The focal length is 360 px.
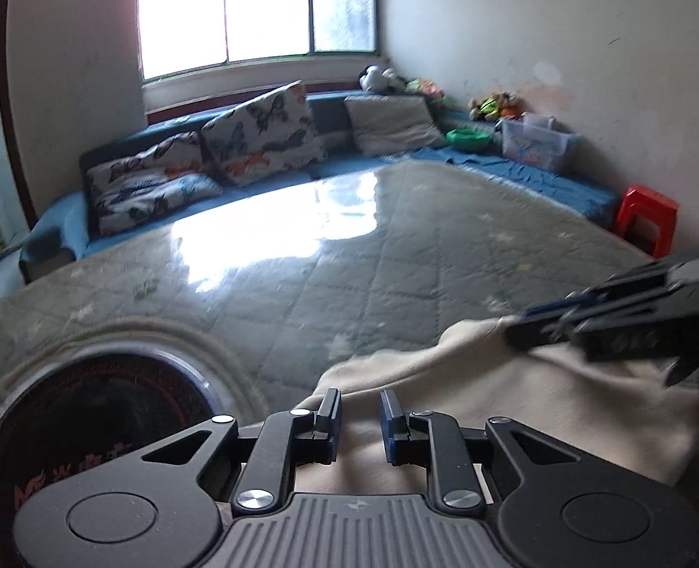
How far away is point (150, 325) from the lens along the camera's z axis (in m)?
0.246

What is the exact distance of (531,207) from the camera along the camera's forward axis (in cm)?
42.0

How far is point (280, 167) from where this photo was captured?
5.586ft

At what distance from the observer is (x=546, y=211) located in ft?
1.359

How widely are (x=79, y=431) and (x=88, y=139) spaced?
6.144 feet

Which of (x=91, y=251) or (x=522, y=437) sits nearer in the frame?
(x=522, y=437)

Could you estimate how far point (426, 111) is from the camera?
2.108 metres

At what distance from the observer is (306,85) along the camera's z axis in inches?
85.78

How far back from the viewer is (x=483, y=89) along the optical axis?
79.93 inches

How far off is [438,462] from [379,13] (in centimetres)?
343.8

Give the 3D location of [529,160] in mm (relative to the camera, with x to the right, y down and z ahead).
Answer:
(987, -708, 1686)

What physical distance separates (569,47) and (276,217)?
207.6 centimetres

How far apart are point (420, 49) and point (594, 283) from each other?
279.7 cm

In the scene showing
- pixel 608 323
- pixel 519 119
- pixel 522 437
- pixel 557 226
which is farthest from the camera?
pixel 519 119

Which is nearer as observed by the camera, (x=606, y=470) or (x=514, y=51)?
(x=606, y=470)

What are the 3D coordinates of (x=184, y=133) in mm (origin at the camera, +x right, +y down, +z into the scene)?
(-839, -781, 1539)

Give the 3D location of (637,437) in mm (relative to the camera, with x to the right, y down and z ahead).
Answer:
(160, 81, 132)

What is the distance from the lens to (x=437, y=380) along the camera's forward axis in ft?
0.570

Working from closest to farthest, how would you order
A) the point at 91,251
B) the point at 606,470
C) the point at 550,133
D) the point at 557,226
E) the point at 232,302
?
the point at 606,470 → the point at 232,302 → the point at 557,226 → the point at 91,251 → the point at 550,133

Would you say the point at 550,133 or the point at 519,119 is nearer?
the point at 550,133

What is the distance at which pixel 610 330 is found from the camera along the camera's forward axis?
12.2 centimetres

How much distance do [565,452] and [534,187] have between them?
1628 millimetres

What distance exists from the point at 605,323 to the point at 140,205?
5.105 feet
